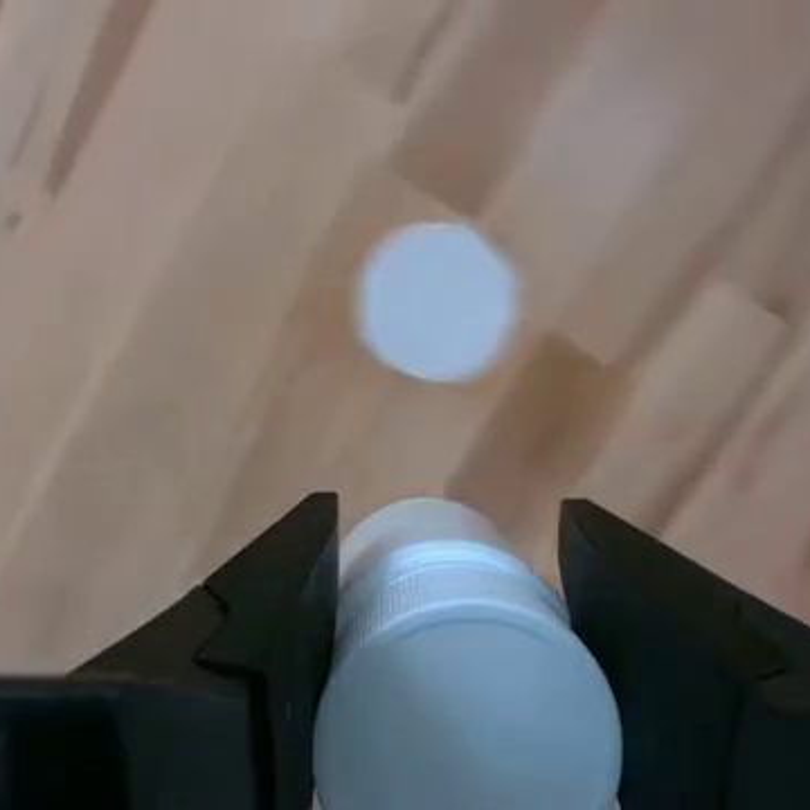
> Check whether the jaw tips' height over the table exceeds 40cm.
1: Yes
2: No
2
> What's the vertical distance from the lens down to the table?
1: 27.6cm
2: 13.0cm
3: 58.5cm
1
